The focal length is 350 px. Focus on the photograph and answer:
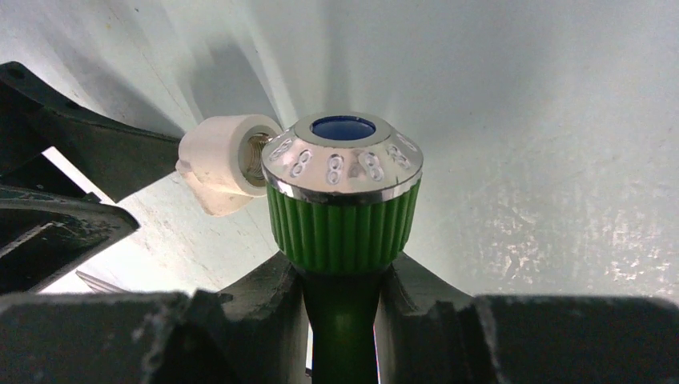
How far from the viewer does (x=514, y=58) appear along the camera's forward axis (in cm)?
10.5

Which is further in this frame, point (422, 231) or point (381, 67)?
point (422, 231)

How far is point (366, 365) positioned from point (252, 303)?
50 mm

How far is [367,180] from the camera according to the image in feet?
0.249

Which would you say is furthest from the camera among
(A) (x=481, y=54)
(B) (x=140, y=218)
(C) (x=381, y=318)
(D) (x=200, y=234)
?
(B) (x=140, y=218)

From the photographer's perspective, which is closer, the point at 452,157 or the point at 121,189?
the point at 452,157

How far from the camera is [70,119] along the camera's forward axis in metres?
0.202

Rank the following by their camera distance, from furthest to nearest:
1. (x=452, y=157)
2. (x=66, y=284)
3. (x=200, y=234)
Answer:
(x=66, y=284) > (x=200, y=234) > (x=452, y=157)

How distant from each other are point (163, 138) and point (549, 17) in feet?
0.674

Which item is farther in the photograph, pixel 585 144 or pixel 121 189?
pixel 121 189

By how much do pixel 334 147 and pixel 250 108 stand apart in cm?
10.8

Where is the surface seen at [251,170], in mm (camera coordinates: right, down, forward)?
(-41, -10, 156)

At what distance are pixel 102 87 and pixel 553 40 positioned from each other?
0.853 feet

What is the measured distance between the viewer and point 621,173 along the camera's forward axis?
4.31 inches

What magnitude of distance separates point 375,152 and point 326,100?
7.6 centimetres

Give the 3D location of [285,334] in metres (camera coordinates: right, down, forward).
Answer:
(-0.013, 0.032, 0.077)

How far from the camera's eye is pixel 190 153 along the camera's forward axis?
0.518ft

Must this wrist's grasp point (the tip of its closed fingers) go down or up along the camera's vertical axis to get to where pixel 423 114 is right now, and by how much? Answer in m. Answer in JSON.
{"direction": "up", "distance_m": 0.047}

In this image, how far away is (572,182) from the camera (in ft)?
0.391

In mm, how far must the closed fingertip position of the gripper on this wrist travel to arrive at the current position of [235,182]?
51

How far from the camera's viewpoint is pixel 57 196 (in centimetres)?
15.4

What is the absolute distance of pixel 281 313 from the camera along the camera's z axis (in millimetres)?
73

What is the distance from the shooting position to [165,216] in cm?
31.0

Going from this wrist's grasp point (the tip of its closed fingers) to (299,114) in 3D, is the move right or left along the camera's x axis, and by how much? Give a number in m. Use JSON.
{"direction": "left", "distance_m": 0.019}

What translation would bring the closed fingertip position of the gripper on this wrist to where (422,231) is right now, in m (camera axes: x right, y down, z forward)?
(0.040, 0.001, 0.018)

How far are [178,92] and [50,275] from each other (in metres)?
0.114

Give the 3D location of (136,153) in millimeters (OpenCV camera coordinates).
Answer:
(-129, -25, 214)
